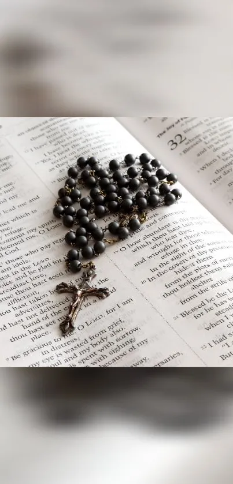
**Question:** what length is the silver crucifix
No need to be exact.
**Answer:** 4 cm

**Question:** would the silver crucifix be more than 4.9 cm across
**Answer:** nope

